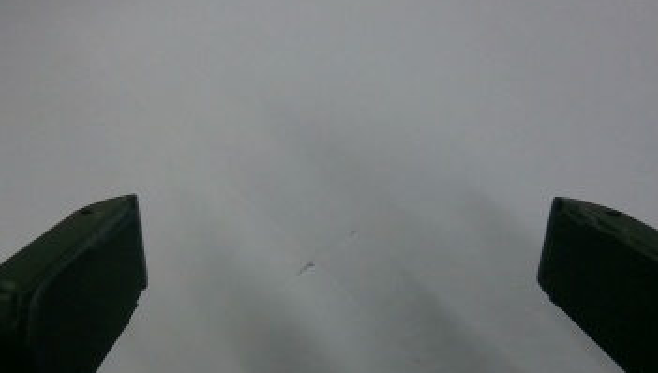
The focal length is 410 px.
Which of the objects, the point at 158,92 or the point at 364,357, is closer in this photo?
the point at 364,357

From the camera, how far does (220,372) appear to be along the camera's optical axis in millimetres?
117

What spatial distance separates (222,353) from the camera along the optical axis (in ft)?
0.391

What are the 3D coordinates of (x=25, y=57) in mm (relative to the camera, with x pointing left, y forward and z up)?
(142, 181, 61)

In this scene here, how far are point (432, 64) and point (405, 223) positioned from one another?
2.91 inches

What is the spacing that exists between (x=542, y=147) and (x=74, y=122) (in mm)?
183

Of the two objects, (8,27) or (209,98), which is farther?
(8,27)

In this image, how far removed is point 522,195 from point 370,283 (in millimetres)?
61

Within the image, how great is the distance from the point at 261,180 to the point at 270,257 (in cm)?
2.9

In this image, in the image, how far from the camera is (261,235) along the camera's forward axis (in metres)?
0.137

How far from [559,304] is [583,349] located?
0.143 ft

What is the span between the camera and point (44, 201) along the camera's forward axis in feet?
0.473

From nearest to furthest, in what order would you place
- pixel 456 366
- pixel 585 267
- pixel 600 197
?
1. pixel 585 267
2. pixel 456 366
3. pixel 600 197

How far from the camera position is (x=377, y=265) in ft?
0.431

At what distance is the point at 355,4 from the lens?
19.1cm

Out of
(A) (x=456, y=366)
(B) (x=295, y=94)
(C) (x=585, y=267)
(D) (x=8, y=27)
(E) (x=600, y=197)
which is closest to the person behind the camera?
(C) (x=585, y=267)

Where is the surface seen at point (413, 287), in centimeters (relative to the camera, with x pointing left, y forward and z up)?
(-2.6, 12.8, -3.1)

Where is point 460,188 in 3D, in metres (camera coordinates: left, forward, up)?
(-0.045, 0.144, -0.001)

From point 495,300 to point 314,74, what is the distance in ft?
0.358

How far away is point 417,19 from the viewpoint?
18.6 centimetres

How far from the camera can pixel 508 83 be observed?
0.167m

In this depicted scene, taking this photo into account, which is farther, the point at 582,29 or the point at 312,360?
the point at 582,29

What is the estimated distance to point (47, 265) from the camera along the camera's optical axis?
2.21 inches
